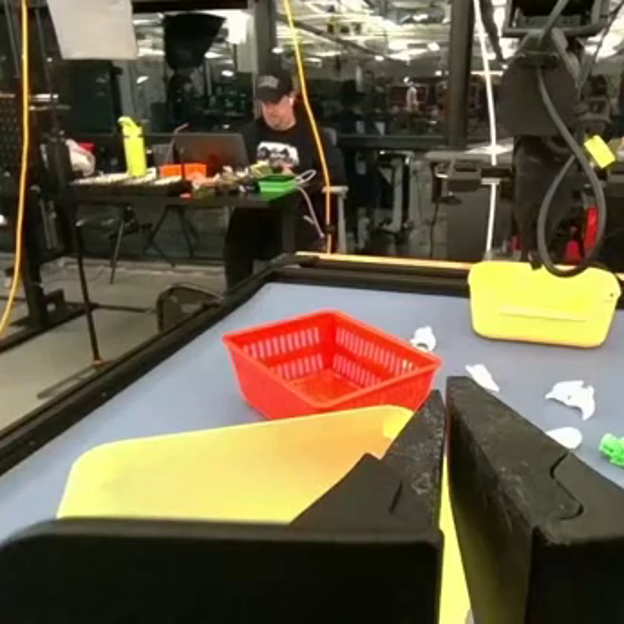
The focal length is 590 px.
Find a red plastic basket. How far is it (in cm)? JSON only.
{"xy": [319, 362], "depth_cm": 54.0}
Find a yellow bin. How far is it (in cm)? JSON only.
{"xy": [246, 472], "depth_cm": 33.2}
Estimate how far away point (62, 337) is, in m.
2.81
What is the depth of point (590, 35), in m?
0.47
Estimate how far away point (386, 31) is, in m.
3.44
